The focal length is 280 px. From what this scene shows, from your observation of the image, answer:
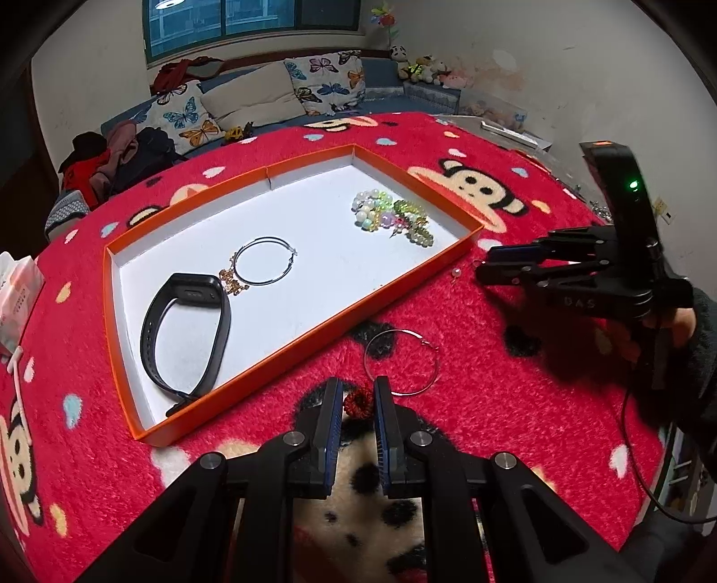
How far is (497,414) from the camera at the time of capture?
0.149m

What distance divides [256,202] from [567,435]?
13.55 inches

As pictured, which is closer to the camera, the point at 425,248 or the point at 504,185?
the point at 425,248

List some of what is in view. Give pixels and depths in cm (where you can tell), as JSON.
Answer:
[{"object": "large silver hoop", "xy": [401, 362]}, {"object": "small red beaded ornament", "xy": [358, 401], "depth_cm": 12.9}, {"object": "black wristband", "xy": [186, 333], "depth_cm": 16.7}]

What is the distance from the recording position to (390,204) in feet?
0.890

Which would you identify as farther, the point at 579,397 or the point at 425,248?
the point at 425,248

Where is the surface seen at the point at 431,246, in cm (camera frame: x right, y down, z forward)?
(6.6, -4.1, 24.2)

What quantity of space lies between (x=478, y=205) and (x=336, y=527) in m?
0.340

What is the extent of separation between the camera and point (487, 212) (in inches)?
11.62

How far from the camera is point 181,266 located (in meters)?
0.203

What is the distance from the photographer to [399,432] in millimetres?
79

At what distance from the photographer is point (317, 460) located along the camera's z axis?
0.221 feet

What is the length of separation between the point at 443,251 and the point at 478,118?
715mm

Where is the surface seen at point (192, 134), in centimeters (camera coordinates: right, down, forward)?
(-89.8, -87.8, 112.8)

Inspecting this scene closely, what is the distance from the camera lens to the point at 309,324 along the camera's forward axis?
0.597 feet

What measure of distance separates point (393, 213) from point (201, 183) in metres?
0.247

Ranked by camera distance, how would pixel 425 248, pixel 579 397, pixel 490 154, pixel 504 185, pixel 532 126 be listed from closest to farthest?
1. pixel 579 397
2. pixel 425 248
3. pixel 504 185
4. pixel 490 154
5. pixel 532 126

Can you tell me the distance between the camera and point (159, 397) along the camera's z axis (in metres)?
0.135
